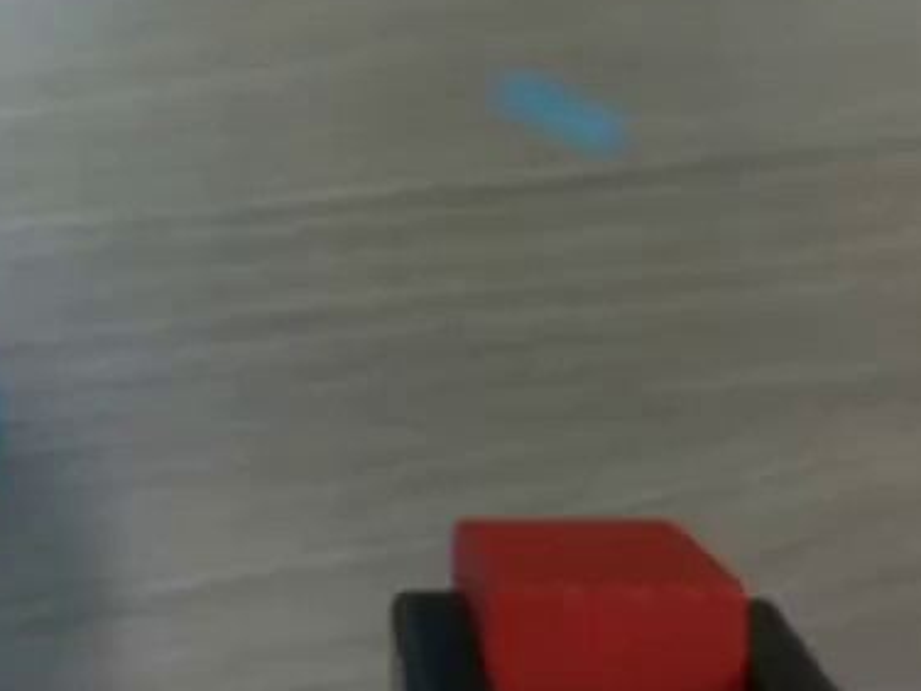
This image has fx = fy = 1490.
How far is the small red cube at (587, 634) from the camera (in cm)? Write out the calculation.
Physical span ≈ 2.5 cm
Endpoints: (481, 634), (745, 634)
Span in pixels = 745 − 481 = 264 px
Depth = focal length × physical span ÷ span in pixels = 1490 × 2.5 ÷ 264 = 14.1 cm
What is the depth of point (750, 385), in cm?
28.3
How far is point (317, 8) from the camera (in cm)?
27.4
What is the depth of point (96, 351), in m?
0.29
